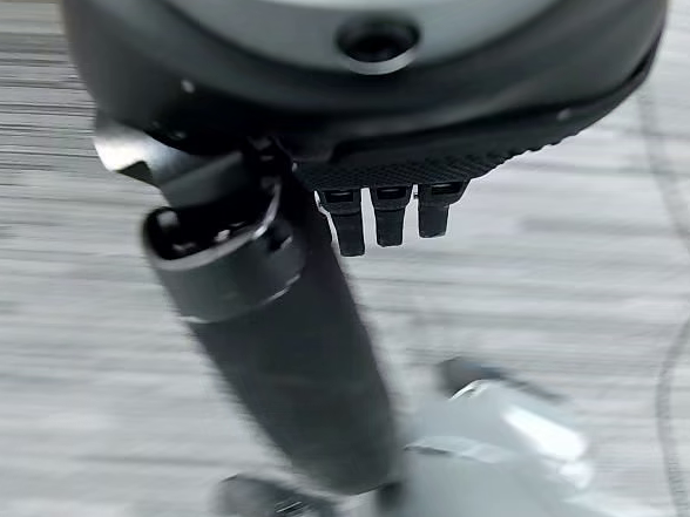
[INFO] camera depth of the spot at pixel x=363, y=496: 23 cm
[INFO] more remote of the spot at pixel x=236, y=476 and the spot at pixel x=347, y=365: the spot at pixel x=236, y=476
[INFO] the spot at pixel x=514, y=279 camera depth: 61 cm
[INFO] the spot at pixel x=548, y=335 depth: 59 cm
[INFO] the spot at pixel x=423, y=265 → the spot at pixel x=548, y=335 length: 24 cm
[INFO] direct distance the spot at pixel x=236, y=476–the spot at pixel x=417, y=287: 43 cm
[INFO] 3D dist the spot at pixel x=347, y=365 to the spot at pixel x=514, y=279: 60 cm
